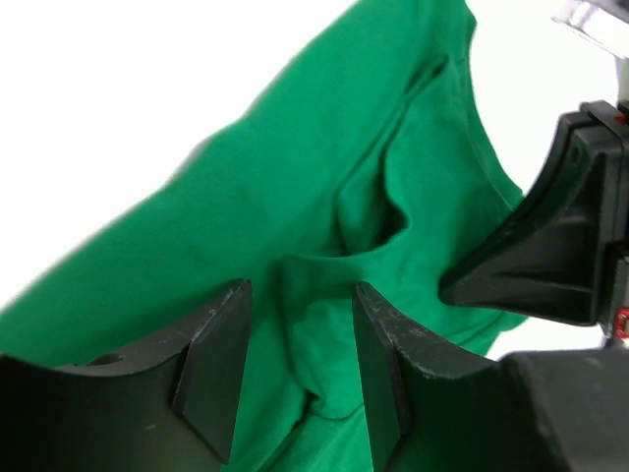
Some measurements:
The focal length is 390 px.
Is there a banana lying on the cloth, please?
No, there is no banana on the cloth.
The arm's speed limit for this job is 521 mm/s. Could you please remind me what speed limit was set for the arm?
The arm's speed limit is set to 521 mm/s.
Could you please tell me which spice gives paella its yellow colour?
Saffron
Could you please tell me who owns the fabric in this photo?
I'm sorry, but the photo doesn't show who owns the fabric.
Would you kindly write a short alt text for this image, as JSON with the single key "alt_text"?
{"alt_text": "Black gripper fingers over a crumpled green cloth on a white surface"}
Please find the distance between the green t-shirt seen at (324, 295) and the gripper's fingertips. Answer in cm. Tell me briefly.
1.8 centimeters in a straight line.
